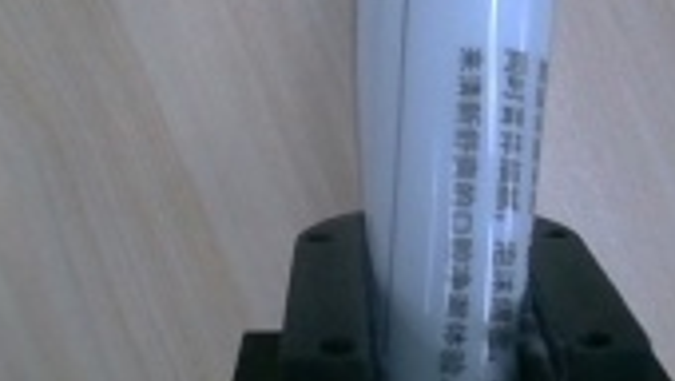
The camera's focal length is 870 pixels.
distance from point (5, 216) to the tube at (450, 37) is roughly 11.3 centimetres
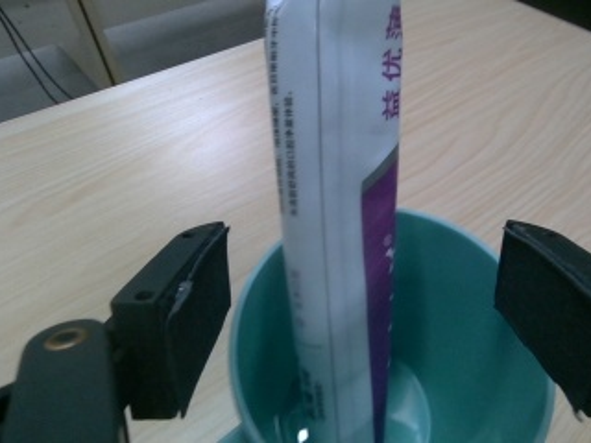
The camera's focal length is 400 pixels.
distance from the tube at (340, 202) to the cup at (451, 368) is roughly 9.1 centimetres
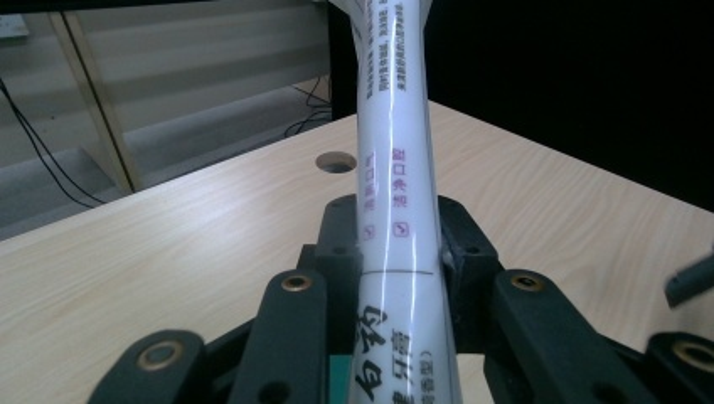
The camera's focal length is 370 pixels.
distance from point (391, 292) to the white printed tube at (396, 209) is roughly 1.8 centimetres
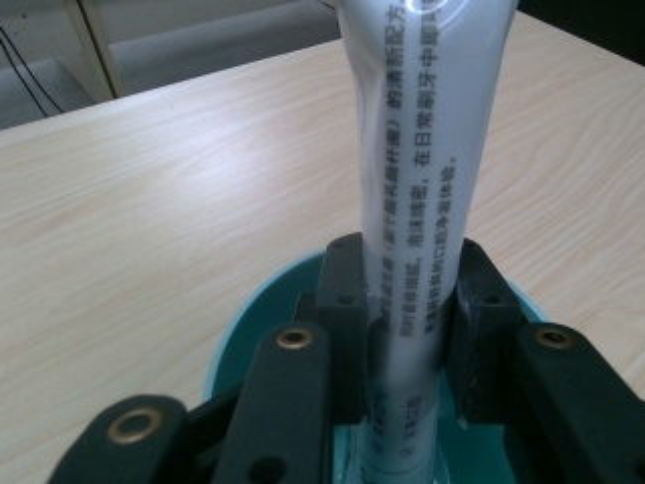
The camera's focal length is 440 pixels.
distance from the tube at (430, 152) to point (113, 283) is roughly 21.9 centimetres
